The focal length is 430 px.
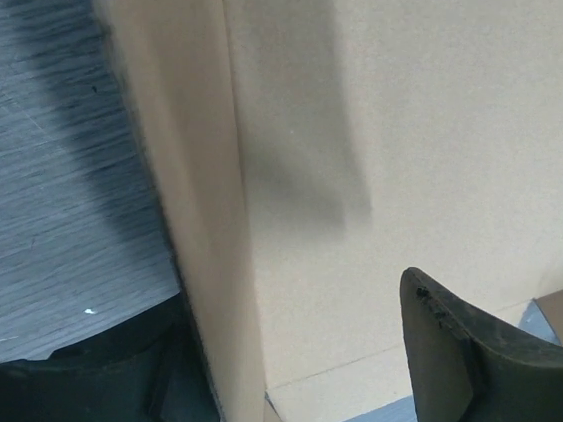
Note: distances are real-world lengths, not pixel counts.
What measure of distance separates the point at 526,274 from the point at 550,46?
5.77 inches

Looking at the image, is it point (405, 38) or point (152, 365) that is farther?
point (405, 38)

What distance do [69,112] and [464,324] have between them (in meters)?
0.103

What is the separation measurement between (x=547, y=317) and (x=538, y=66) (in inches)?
7.32

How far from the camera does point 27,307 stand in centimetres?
14.4

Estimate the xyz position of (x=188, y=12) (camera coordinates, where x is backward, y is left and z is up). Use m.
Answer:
(-0.091, 0.019, 0.040)

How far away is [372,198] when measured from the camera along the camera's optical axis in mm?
161

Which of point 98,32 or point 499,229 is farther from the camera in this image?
point 499,229

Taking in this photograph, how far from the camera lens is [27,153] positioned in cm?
11.3

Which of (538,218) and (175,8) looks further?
(538,218)

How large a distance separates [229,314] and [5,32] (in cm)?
8.6

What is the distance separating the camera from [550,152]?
6.90 inches

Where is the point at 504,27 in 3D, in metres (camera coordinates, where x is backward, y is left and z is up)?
(-0.129, -0.070, 0.058)

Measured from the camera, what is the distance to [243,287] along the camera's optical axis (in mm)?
150

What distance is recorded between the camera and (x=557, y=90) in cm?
15.3

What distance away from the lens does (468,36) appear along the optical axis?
12.8 centimetres

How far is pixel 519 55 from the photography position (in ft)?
0.452

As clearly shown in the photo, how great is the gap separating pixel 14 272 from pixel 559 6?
0.187 m

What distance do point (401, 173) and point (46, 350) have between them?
0.142 meters

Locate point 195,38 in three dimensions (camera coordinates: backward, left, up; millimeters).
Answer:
(-95, 18, 37)

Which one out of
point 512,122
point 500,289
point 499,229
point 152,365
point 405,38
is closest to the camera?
point 152,365

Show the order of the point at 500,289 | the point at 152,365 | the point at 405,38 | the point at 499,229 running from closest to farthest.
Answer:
1. the point at 152,365
2. the point at 405,38
3. the point at 499,229
4. the point at 500,289

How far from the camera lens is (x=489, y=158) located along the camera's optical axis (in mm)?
166
